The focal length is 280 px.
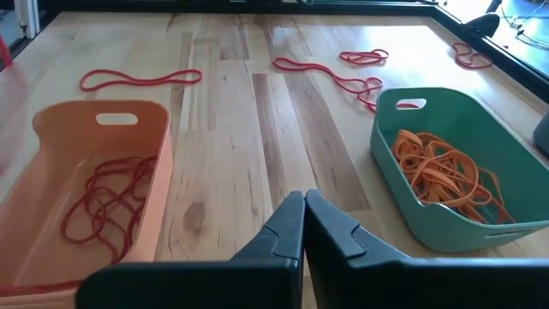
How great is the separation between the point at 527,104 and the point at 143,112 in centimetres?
48.4

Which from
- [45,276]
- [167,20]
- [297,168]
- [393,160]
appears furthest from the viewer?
[167,20]

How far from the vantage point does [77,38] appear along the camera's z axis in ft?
1.384

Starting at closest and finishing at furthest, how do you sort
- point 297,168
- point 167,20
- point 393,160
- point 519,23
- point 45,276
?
point 45,276
point 393,160
point 297,168
point 167,20
point 519,23

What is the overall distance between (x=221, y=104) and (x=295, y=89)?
99 mm

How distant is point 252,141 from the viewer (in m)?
0.295

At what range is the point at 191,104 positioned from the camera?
33.2 centimetres

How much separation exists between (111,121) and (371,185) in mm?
247

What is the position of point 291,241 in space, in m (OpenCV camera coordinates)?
(0.003, 0.020, 0.065)

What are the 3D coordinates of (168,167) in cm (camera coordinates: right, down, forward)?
(-9.2, 1.1, 23.0)

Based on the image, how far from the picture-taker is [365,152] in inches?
11.65

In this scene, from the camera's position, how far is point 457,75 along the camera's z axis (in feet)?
1.401

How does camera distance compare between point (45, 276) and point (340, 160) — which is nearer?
point (45, 276)

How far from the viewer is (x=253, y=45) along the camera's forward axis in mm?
445

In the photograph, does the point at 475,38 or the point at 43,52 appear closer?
the point at 43,52

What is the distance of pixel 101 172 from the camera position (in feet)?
0.807

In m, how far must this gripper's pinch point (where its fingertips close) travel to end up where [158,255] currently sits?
0.150

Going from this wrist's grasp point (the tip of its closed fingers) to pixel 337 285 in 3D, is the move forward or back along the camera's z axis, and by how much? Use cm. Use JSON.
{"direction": "back", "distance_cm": 4.5}

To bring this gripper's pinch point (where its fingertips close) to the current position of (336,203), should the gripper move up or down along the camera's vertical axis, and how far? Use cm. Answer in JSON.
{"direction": "down", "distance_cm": 2.5}

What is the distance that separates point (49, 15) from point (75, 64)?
0.177 m

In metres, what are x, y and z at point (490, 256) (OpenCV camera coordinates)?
(0.170, 0.082, 0.224)

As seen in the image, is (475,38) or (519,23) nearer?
(475,38)

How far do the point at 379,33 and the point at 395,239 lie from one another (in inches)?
16.74

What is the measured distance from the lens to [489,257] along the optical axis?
8.78 inches

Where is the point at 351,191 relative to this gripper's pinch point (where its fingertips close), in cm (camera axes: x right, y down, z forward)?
(5.6, 1.6, 15.0)

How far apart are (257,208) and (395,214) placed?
0.120m

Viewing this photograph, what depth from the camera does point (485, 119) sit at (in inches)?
10.20
